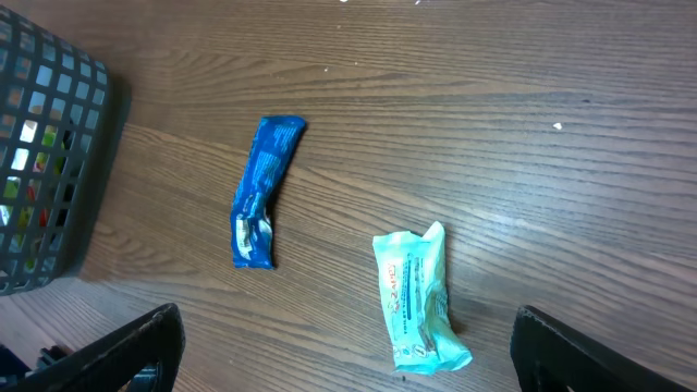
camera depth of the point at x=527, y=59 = 13 in
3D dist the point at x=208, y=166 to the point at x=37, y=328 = 17 in
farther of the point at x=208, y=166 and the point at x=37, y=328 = the point at x=37, y=328
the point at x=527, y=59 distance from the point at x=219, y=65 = 15 in
